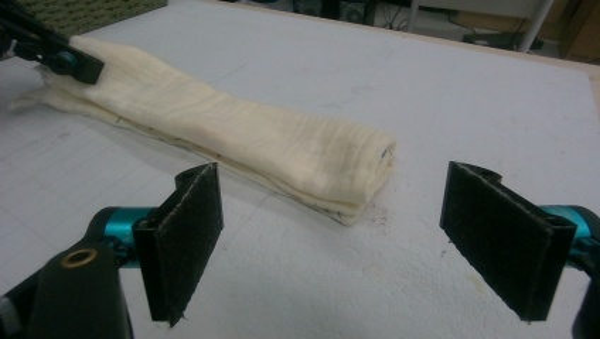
From the camera, how far is the point at (220, 198)?
10.1 cm

please estimate depth for the folded cream towel at (234, 139)
20.4 cm

Report the depth difference of the point at (99, 192) with respect to the point at (329, 267).
4.0 cm

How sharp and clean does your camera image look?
It is a little soft and grainy, but the main objects are still clear.

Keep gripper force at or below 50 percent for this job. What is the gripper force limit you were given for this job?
50 percent

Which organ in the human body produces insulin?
The pancreas

The point at (68, 171) is how far from the point at (163, 310)?
20.6 cm

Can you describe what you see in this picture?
A folded cream cloth lies on a white tabletop, with a dark gripper at its far end and two black gripper jaws in the foreground.

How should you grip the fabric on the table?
Gently pinch all its layers together.

